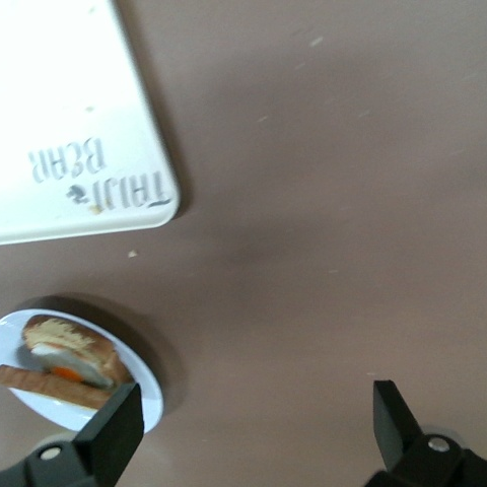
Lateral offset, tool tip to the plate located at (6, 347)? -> left 320 millimeters
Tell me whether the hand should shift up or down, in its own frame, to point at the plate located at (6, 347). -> down
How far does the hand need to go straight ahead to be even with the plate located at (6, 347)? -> about 295 millimeters
